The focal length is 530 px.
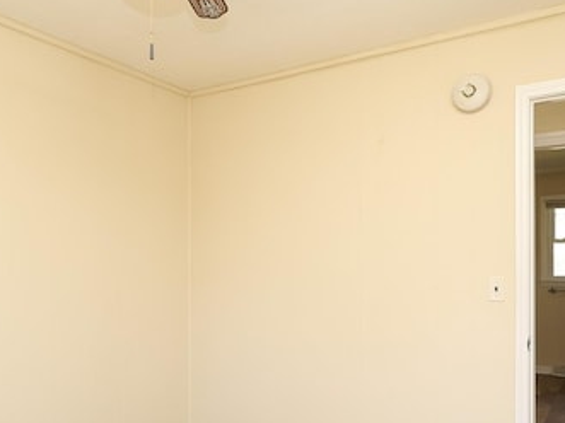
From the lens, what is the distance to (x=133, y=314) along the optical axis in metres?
2.96

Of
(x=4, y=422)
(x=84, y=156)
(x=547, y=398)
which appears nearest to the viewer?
(x=4, y=422)

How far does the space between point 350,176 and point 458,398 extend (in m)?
1.23

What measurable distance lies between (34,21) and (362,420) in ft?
8.08

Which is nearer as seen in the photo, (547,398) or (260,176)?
(260,176)

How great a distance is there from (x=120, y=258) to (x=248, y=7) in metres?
1.48

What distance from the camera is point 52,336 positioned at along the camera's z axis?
100 inches

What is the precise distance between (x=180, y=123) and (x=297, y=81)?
83 centimetres

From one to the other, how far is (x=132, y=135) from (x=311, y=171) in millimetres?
1030

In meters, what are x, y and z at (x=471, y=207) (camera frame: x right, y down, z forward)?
(0.88, -0.01, 2.41)

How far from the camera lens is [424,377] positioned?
8.09 feet

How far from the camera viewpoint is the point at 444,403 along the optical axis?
240cm

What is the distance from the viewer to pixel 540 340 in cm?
584

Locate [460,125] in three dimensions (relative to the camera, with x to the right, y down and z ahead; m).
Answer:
(0.83, -0.40, 2.48)

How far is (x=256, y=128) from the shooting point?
3.16 m

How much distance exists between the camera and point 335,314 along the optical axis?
9.10ft

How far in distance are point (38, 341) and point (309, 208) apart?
1.51 m

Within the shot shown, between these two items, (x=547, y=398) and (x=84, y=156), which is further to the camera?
(x=547, y=398)

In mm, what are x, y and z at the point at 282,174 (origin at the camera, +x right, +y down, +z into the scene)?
(5, -201, 3039)

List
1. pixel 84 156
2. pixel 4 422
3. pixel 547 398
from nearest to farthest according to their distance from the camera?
1. pixel 4 422
2. pixel 84 156
3. pixel 547 398

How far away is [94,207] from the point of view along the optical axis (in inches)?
110

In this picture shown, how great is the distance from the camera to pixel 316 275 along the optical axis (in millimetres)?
2857

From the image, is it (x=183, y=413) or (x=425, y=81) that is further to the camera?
(x=183, y=413)
